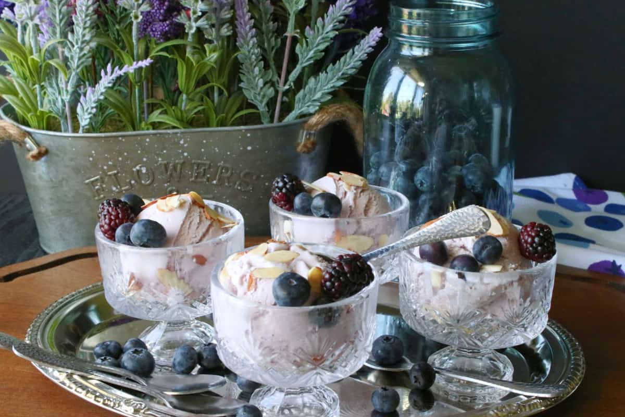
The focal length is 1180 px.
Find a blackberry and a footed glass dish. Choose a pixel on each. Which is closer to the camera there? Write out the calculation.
Blackberry: at (346, 276), depth ≈ 64.6 cm
Footed glass dish: at (167, 285), depth ≈ 72.4 cm
Compare the depths: 64.6 < 72.4
Closer to the camera: blackberry
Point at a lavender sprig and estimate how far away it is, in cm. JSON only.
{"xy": [333, 77], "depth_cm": 95.1}
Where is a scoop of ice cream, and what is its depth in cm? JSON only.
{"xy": [268, 268], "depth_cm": 65.8}
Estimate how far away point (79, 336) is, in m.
0.798
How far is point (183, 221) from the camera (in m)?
0.738
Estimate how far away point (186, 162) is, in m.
0.960
